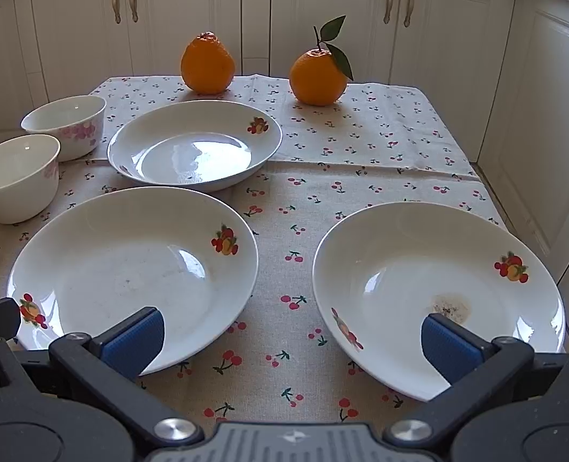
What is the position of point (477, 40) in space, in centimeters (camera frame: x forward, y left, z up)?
(104.3, -60.1, 59.3)

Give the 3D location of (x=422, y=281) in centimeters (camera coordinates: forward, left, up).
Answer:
(28.6, -10.3, -3.8)

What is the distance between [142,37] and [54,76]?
386 mm

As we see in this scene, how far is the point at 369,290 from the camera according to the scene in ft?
0.916

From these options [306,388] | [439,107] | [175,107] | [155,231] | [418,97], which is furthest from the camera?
[439,107]

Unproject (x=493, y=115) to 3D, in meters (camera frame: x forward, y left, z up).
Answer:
(1.185, -0.706, 0.390)

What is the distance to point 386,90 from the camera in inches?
24.01

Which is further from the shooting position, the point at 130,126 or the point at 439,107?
the point at 439,107

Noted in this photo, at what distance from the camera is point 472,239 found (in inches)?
11.81

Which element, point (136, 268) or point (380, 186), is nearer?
point (136, 268)

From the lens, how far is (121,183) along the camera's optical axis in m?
0.384

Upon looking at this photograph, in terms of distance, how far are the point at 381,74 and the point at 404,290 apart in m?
1.048

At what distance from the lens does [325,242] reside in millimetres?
274

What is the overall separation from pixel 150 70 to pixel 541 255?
1.286 m

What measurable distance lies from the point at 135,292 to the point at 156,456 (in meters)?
0.234

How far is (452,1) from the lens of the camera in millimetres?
975

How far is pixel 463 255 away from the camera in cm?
29.9

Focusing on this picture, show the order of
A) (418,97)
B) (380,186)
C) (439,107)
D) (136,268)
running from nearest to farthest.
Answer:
(136,268)
(380,186)
(418,97)
(439,107)

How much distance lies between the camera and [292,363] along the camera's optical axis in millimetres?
235

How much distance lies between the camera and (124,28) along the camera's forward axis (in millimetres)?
1082

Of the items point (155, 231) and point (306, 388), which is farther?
point (155, 231)

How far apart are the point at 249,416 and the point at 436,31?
1.196 meters

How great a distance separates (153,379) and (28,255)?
13.6cm
